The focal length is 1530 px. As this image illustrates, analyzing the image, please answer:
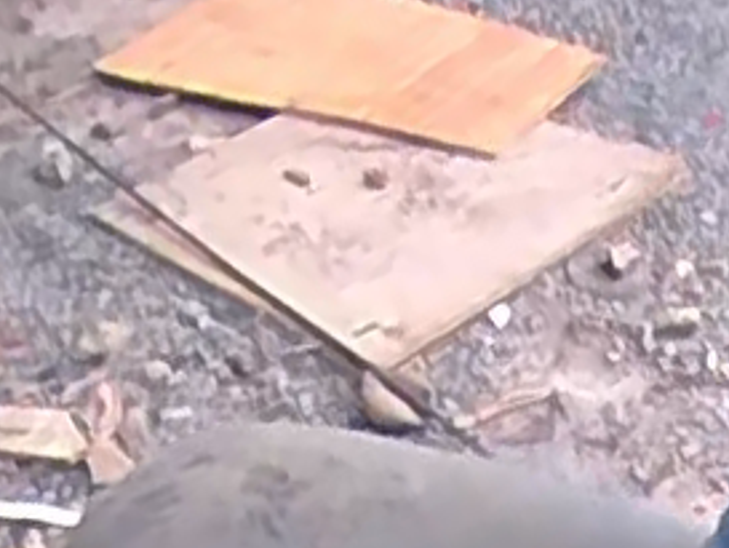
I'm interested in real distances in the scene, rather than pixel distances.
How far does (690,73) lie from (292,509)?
4.079 ft

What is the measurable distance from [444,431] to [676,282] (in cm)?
26.3

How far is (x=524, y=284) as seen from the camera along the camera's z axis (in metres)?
1.283

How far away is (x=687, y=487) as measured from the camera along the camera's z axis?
1076mm

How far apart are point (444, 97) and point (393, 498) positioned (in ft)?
3.730

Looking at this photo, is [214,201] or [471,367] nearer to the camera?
[471,367]

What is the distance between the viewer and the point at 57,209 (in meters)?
1.448

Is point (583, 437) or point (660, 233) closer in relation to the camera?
point (583, 437)

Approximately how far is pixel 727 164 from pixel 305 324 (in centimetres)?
44.9

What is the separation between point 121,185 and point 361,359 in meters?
0.377

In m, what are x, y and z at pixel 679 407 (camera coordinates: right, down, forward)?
(0.238, 0.101, 1.149)

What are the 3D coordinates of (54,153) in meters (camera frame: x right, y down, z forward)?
(-0.308, -0.119, 1.537)

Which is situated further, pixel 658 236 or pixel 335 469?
pixel 658 236

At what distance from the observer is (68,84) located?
1668mm

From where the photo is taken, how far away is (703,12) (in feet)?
5.600

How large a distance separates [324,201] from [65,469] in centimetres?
38.0

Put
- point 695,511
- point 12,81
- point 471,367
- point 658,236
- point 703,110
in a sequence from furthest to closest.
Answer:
point 12,81, point 703,110, point 658,236, point 471,367, point 695,511

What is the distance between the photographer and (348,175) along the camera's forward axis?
143.5 centimetres

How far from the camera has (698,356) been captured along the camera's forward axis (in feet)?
3.927

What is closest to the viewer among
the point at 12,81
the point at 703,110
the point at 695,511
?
the point at 695,511

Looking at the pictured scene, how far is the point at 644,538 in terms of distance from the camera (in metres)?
0.439

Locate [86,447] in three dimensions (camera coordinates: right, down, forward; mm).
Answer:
(-210, 132, 1164)

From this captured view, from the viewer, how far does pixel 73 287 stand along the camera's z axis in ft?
4.428
